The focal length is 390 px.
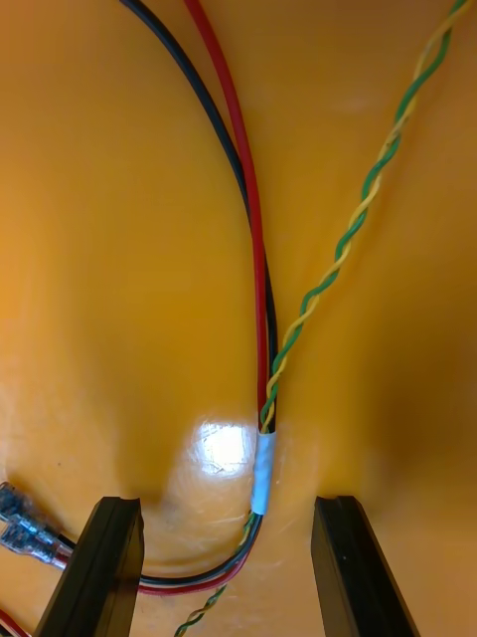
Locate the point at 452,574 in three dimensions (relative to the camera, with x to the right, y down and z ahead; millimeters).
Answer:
(58, 66, 101)

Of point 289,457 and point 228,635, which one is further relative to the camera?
point 228,635

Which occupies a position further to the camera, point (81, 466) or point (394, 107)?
point (81, 466)

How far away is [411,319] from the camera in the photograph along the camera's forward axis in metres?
0.077

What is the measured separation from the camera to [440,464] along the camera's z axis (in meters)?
0.089

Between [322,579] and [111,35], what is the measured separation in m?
0.118

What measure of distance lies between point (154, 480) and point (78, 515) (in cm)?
2.9

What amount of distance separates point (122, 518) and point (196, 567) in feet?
0.119

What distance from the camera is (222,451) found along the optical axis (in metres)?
0.096

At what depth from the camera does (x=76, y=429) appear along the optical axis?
3.94 inches

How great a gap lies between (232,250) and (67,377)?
0.168ft

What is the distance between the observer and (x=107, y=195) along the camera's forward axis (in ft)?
0.252

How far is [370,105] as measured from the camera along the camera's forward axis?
65 millimetres

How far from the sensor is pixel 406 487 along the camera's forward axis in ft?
0.303

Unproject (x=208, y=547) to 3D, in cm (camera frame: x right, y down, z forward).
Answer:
(-0.6, 6.5, 10.9)

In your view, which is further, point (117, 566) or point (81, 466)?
point (81, 466)

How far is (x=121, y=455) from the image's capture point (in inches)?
3.98
